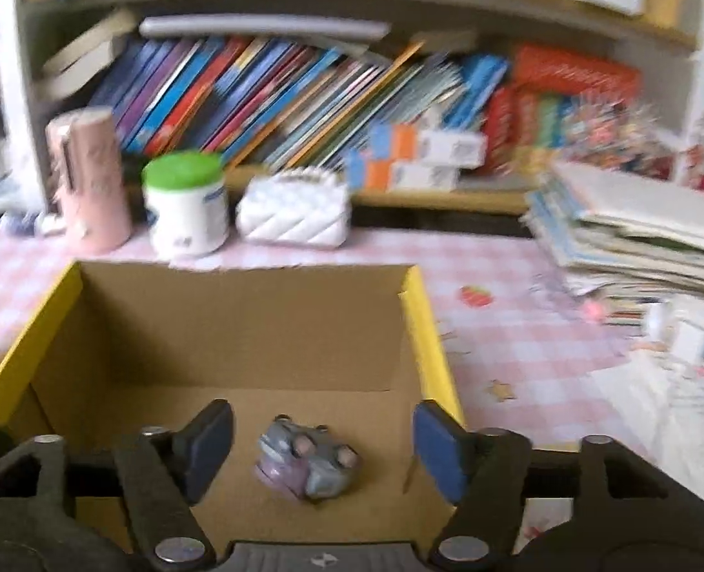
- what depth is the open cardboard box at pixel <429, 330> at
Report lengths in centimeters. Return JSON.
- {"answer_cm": 27}
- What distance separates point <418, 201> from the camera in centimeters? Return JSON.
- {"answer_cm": 63}
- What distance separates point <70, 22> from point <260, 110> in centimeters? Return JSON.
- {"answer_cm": 33}
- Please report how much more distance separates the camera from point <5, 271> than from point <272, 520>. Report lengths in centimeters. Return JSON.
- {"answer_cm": 21}
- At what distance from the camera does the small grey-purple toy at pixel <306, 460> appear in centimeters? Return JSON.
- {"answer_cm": 27}
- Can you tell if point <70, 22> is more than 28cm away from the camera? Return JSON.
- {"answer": true}
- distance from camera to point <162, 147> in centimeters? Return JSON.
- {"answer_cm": 63}
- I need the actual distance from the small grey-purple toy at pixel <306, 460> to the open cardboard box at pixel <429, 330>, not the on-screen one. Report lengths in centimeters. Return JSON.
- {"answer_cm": 10}
